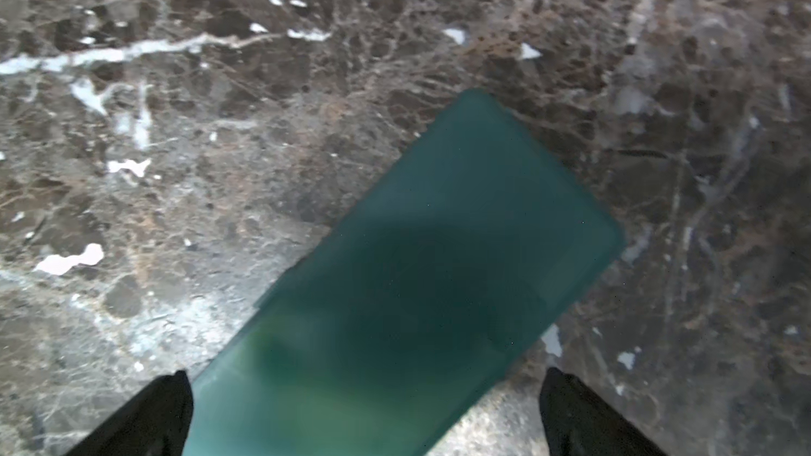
How far must the end effector move forward until its tips are level with the inner green case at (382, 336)?
~3.7 centimeters

aim check on the inner green case, tolerance 5 centimeters
Yes or no?
Yes

